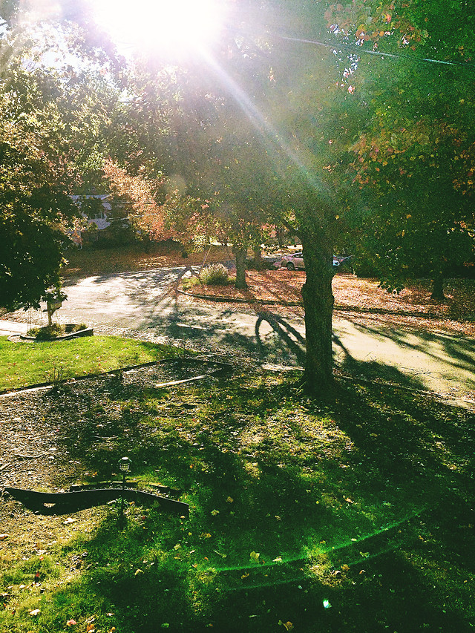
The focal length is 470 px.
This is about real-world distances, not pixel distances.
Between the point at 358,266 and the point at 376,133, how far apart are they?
4314mm

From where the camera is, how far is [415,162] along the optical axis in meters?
7.59

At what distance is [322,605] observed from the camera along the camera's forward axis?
3.98 m

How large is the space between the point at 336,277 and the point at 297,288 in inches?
271

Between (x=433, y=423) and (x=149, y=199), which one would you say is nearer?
(x=433, y=423)

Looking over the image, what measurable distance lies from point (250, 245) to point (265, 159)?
527 centimetres

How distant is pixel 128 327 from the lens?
16922 millimetres

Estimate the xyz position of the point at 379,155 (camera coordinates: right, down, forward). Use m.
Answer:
(1.94, -2.20, 6.41)

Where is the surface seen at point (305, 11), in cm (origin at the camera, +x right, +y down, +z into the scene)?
(100, -449, 693)

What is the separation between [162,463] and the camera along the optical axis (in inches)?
256

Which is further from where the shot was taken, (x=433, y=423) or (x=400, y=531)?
(x=433, y=423)

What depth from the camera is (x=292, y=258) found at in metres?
39.1

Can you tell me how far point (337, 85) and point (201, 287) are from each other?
2111cm

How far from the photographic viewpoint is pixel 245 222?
9852mm

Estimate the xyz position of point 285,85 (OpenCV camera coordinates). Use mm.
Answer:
(757, -3650, 7438)

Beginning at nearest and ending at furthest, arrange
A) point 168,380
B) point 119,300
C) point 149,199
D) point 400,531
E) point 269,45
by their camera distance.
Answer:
point 400,531 → point 269,45 → point 168,380 → point 119,300 → point 149,199

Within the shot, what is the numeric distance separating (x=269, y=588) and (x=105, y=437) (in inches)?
156

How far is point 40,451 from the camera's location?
22.1 ft

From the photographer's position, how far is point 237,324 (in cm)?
1795

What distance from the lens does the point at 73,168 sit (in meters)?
8.65

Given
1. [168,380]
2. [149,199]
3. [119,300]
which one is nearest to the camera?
[168,380]

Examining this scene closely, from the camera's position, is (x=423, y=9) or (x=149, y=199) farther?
(x=149, y=199)

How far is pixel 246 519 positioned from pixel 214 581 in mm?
1064
